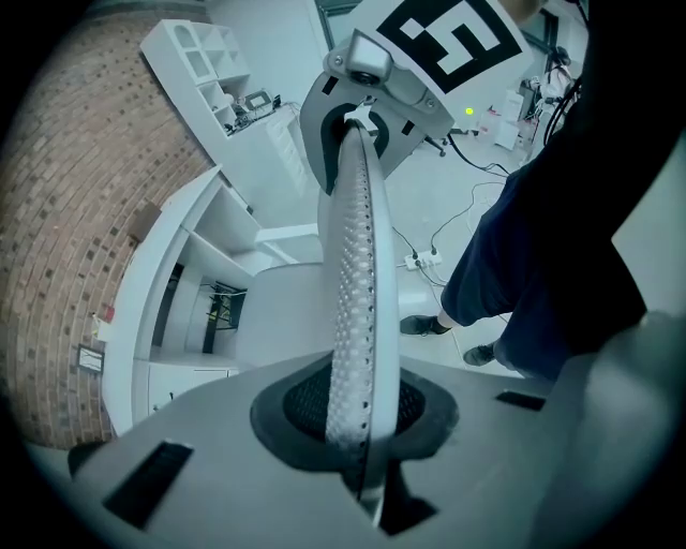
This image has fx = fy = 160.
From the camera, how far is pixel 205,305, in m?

approx. 0.915 meters

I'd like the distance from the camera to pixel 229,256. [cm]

approx. 115.2 centimeters

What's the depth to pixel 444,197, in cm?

approx. 111.5 centimeters

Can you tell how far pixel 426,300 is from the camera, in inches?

approx. 32.2 inches

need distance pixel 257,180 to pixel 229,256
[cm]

approx. 70.0 centimeters

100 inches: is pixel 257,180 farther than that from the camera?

no

